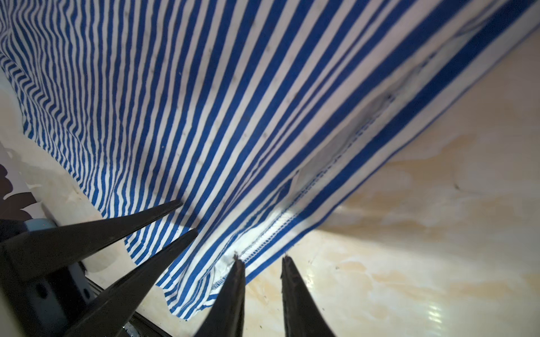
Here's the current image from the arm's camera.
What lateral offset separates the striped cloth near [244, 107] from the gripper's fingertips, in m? left 0.011m
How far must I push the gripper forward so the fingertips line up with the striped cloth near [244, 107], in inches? 1.6in
